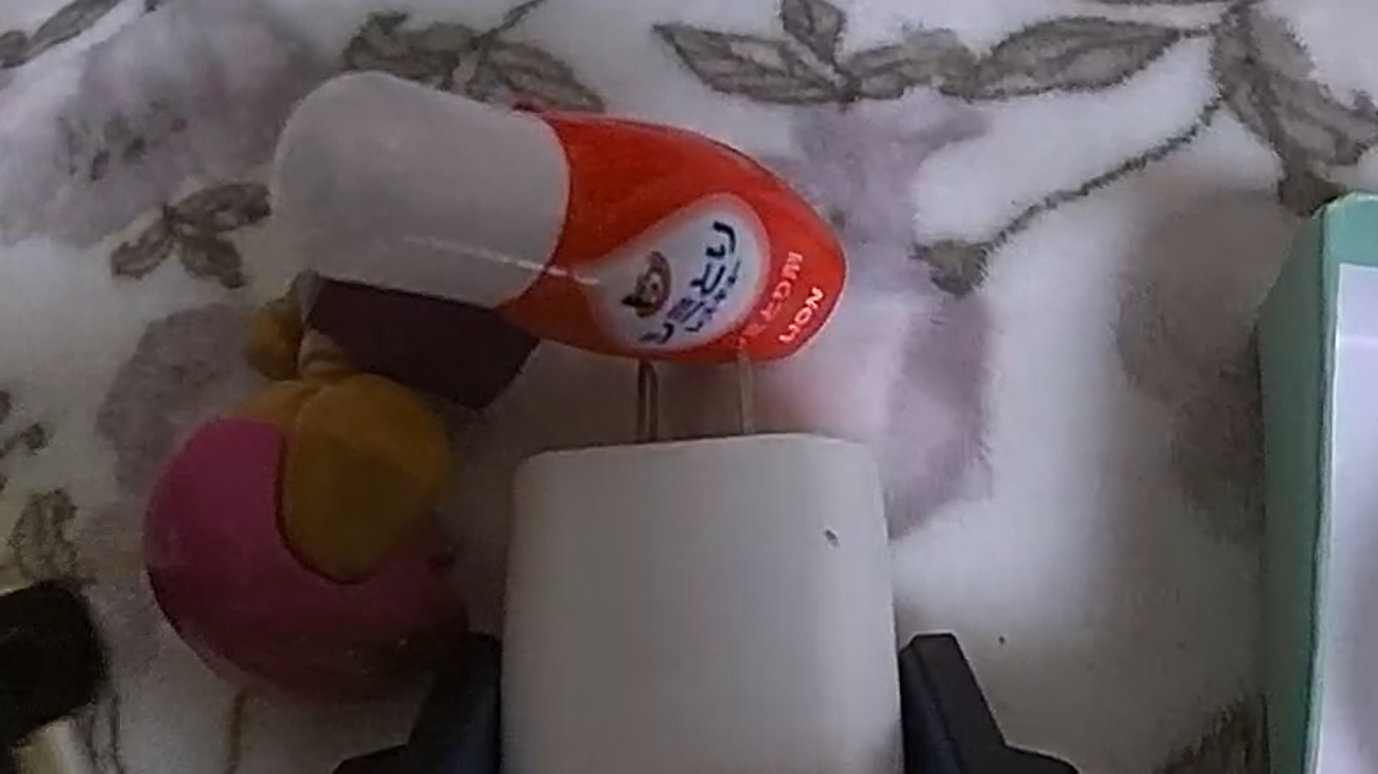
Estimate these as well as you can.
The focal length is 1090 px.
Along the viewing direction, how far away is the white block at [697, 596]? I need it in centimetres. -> The depth is 11 centimetres.
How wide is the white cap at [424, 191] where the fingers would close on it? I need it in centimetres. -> 2 centimetres, roughly.
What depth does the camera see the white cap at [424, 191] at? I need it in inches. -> The camera is 4 inches from the white cap at [424, 191].
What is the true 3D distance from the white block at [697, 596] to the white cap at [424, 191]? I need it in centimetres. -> I'd say 5 centimetres.
